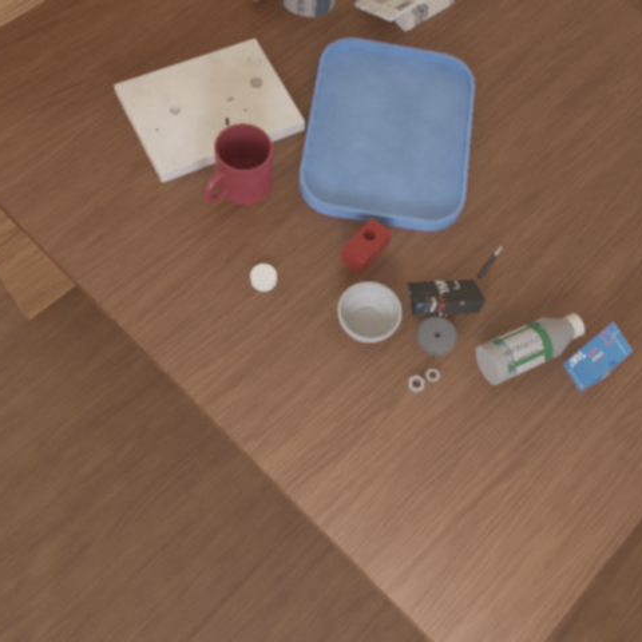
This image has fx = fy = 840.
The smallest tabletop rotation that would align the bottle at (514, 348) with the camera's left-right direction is 25 degrees.
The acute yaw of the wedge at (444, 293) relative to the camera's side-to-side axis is 5 degrees.
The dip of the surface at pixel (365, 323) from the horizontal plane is 0 degrees.
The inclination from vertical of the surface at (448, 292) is 51 degrees.
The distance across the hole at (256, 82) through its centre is 20 millimeters.
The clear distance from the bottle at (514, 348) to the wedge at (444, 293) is 49 millimeters.
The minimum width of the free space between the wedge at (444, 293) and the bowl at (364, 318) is 21 millimeters.
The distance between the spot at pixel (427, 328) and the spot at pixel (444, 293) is 51 millimeters.
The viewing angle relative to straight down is 24 degrees.
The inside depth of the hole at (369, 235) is 11 millimeters.
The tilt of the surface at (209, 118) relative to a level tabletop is 0 degrees.
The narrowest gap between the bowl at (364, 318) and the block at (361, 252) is 28 millimeters.
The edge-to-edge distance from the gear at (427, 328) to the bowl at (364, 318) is 31 millimeters.
